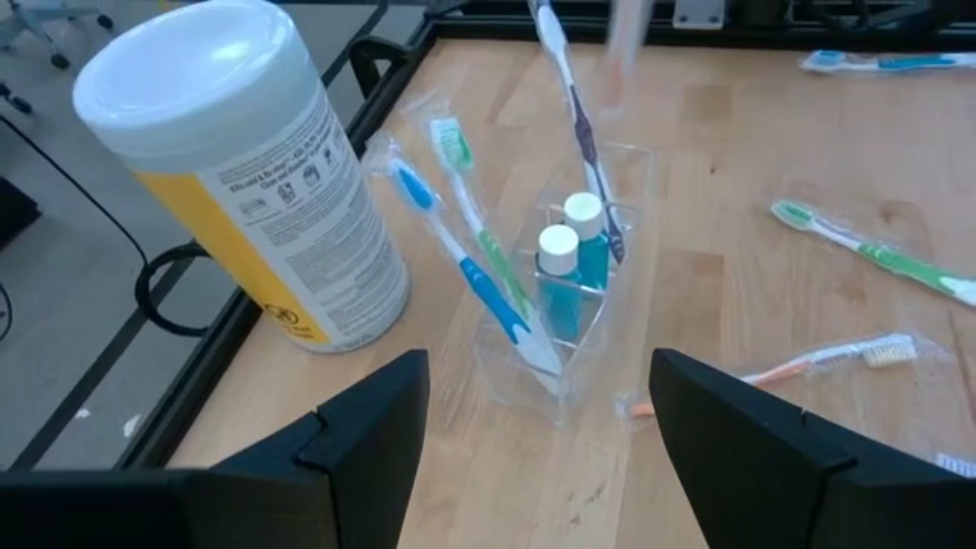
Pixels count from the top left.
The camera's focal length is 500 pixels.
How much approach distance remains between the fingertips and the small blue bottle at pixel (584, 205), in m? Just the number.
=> 0.197
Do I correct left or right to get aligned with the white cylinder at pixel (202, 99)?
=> left
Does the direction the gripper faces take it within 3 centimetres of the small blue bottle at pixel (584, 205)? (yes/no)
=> no
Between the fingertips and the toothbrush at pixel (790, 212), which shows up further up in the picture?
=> the toothbrush at pixel (790, 212)
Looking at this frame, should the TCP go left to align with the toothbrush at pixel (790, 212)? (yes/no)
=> no
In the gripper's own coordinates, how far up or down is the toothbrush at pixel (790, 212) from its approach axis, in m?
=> down 0.025
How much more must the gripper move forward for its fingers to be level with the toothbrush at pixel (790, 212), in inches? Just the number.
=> 10.9
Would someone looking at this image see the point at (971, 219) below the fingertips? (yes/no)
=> no
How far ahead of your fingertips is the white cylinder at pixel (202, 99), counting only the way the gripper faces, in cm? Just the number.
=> 12.2
